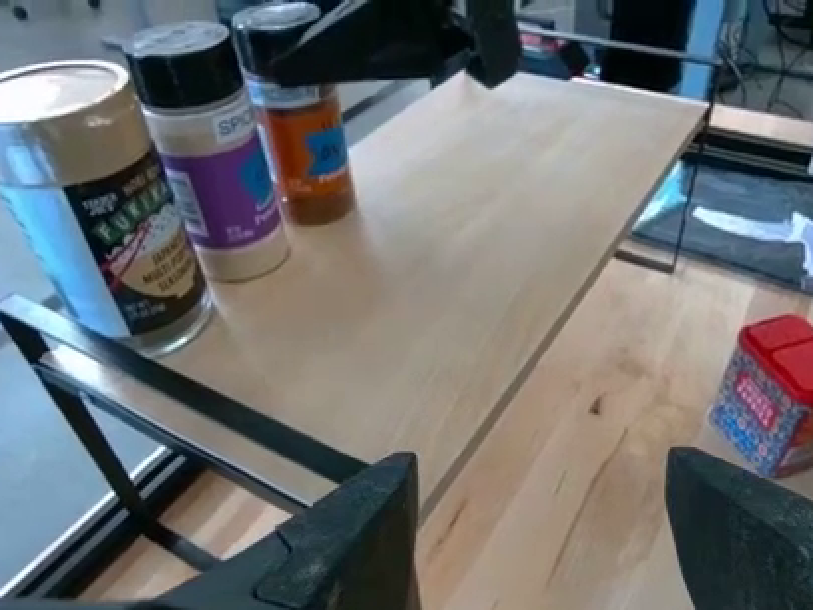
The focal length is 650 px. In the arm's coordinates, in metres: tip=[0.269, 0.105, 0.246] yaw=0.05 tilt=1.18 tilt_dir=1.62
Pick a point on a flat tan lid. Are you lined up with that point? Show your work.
Flat tan lid: pixel (48, 124)
Spot straight below the gripper: below the image
Error right in the image ~ -0.155 m
Error up in the image ~ 0.147 m
Image right, in the arm's axes = (cos(yaw), sin(yaw)) = (cos(0.05), sin(0.05)) = (0.999, 0.050)
Image up, in the arm's axes = (-sin(yaw), cos(yaw)) = (-0.050, 0.999)
Move = error right * image right + error up * image up = -0.155 * (0.999, 0.050) + 0.147 * (-0.050, 0.999) = (-0.162, 0.139) m
New position = tip + move = (0.269, 0.105) + (-0.162, 0.139) = (0.107, 0.244) m
Length of the move = sqrt((-0.162)**2 + 0.139**2) = 0.213 m
Lined up (within 0.02 m)? 0.213 >= 0.02, so no
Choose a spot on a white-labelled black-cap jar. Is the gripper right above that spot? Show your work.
White-labelled black-cap jar: pixel (208, 148)
Spot straight below the gripper: below the image
Error right in the image ~ -0.128 m
Error up in the image ~ 0.204 m
Image right, in the arm's axes = (cos(yaw), sin(yaw)) = (cos(0.05), sin(0.05)) = (0.999, 0.050)
Image up, in the arm's axes = (-sin(yaw), cos(yaw)) = (-0.050, 0.999)
Move = error right * image right + error up * image up = -0.128 * (0.999, 0.050) + 0.204 * (-0.050, 0.999) = (-0.138, 0.197) m
New position = tip + move = (0.269, 0.105) + (-0.138, 0.197) = (0.131, 0.302) m
Length of the move = sqrt((-0.138)**2 + 0.197**2) = 0.241 m
Lined up (within 0.02 m)? 0.241 >= 0.02, so no
